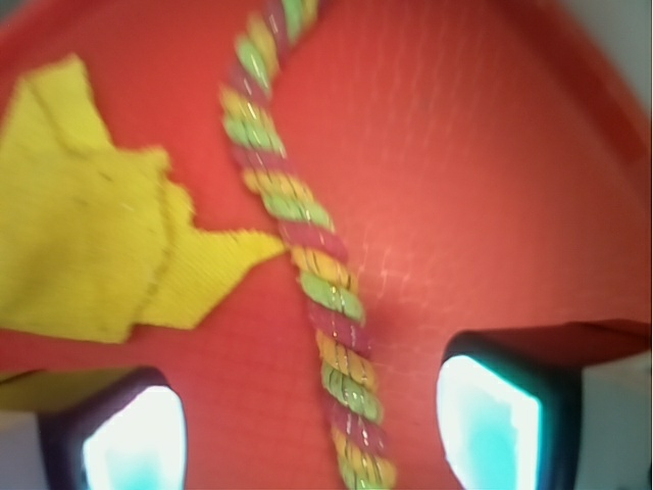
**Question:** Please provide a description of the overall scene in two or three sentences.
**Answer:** A twisted cord with green, orange and dark pink strands lies across a red surface, with a piece of yellow fabric with jagged edges to its left. Two dark gripper fingers with bright, cyan-tinted tips are visible at the lower left and lower right. The image is somewhat blurry, and greyish areas appear in the upper corners.

**Question:** how far away is the yellow cloth located at (93, 245) from the camera in this shot
Answer in a sentence.
**Answer:** Seen from the camera, the yellow cloth located at (93, 245) lies at a depth of 108 millimeters.

**Question:** What is the distance between the camera and pixel (382, 197)? Answer in a sentence.
**Answer:** Seen from the camera, pixel (382, 197) lies at a depth of 123 millimeters.

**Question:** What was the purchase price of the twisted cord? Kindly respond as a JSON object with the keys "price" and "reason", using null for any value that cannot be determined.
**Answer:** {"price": null, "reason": "The purchase price cannot be determined from the photo."}

**Question:** Tell me the distance between the camera and pixel (58, 119). Answer in a sentence.
**Answer:** Pixel (58, 119) is at a depth of 125 millimeters.

**Question:** I'd like to know the distance between the yellow cloth located at (93, 245) and pixel (323, 293). Answer in a sentence.
**Answer:** The distance of the yellow cloth located at (93, 245) from pixel (323, 293) is about 78 millimeters.

